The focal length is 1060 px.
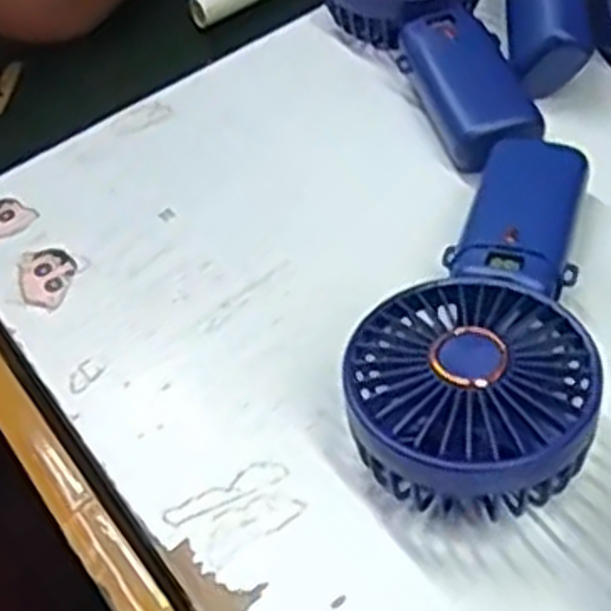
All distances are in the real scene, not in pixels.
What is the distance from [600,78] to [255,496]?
0.278 m

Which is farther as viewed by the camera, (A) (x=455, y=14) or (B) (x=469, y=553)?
(A) (x=455, y=14)

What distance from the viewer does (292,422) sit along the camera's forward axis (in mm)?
414

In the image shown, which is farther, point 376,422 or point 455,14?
point 455,14

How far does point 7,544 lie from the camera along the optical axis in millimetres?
934

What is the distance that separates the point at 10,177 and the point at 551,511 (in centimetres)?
31.8

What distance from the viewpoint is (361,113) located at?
53.1cm

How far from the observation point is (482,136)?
47.5cm

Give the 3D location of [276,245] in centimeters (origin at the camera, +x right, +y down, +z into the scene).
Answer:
(-1.3, -2.7, 47.7)

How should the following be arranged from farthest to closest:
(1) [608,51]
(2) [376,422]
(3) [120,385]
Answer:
1. (1) [608,51]
2. (3) [120,385]
3. (2) [376,422]

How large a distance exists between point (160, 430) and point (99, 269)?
10.0 cm

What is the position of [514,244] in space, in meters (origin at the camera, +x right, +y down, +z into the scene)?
(0.081, -0.024, 0.413)

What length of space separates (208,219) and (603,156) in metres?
0.186

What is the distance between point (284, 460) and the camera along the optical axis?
0.403 m

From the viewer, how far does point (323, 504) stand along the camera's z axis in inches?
15.27

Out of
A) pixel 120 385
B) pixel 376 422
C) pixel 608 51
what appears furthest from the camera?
pixel 608 51

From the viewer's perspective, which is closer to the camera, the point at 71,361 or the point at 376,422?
the point at 376,422

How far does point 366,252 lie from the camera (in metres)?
0.464

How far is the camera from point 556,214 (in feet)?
1.429

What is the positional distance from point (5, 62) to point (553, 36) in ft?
1.129

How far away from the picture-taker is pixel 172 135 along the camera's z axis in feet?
1.791

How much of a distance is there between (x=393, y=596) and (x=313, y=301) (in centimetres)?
13.7

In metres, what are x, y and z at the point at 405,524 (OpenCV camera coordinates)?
(0.035, 0.077, 0.380)
